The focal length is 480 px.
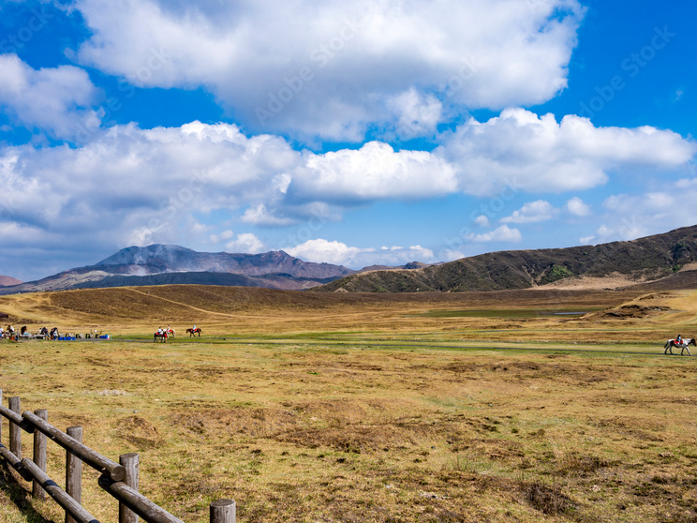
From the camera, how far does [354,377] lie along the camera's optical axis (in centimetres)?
2599

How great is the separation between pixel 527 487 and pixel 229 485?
634cm

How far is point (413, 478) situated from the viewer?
1080cm

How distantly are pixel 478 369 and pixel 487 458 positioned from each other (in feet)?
53.5

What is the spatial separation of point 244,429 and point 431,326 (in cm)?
5715

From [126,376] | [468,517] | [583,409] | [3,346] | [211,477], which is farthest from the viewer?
[3,346]

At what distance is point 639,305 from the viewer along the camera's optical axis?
73.2 m

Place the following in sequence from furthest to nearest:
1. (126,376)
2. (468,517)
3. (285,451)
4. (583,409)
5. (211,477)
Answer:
1. (126,376)
2. (583,409)
3. (285,451)
4. (211,477)
5. (468,517)

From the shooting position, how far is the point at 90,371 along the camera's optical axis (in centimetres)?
2533

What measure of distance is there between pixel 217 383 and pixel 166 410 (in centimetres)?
694

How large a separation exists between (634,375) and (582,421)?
12.8 meters

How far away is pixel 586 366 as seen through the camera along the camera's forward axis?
28.7 meters

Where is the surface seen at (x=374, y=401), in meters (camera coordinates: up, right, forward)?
(-5.55, 1.04, 18.99)

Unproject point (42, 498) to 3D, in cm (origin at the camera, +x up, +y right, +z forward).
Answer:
(-388, -499, 806)

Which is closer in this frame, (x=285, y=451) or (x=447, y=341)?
(x=285, y=451)

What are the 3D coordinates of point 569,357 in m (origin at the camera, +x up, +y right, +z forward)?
(-6.67, 15.24, 32.75)

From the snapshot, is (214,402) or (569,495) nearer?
(569,495)

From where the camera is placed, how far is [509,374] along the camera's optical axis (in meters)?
26.8

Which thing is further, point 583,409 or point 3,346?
point 3,346

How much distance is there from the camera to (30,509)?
7.54 meters

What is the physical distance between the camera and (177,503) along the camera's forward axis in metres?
9.08

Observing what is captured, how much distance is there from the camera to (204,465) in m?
11.4

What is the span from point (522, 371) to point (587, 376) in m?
3.43
